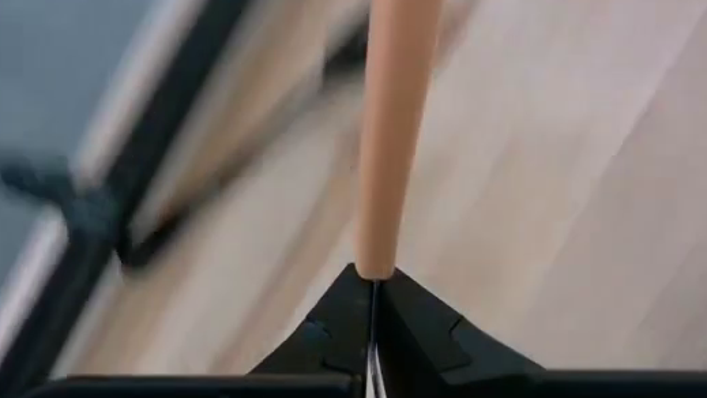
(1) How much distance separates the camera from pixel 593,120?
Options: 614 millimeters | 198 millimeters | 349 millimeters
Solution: 198 millimeters
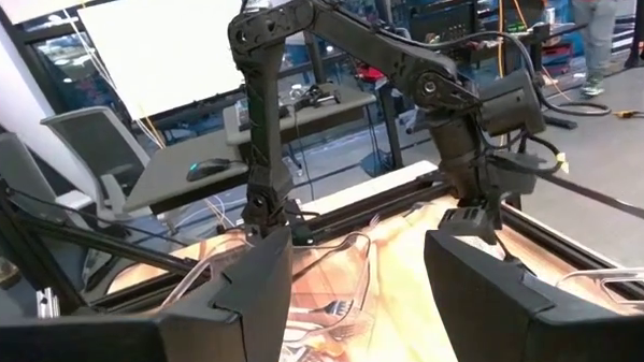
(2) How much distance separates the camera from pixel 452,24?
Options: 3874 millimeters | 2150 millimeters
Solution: 2150 millimeters
